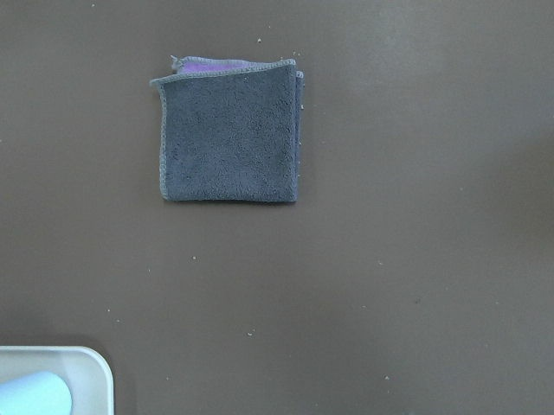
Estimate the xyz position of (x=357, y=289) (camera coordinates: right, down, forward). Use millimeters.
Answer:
(68, 72, 346)

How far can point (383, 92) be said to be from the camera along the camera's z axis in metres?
0.35

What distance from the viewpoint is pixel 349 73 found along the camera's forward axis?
0.36 metres

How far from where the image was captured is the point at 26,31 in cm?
40.4

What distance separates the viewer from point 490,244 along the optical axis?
0.33 meters

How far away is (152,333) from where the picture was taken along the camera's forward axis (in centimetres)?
36.8

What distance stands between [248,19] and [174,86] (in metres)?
0.09

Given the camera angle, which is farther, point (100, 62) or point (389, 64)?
point (100, 62)

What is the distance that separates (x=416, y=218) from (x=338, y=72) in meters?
0.15

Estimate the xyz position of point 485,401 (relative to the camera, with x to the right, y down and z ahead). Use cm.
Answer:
(17.0, 16.0, 32.7)

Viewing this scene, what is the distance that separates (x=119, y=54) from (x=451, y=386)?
42.4 centimetres

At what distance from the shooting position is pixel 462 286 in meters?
0.33

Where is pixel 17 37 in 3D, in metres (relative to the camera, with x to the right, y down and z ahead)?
(-0.265, -0.172, 0.405)

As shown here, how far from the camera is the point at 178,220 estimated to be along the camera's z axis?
0.37 m

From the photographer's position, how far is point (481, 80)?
0.34 m

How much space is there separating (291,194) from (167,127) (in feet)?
0.43

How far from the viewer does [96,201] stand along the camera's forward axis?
15.08 inches

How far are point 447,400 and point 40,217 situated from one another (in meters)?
0.41

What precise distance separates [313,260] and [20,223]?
0.950ft

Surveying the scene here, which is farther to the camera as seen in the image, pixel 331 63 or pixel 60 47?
pixel 60 47
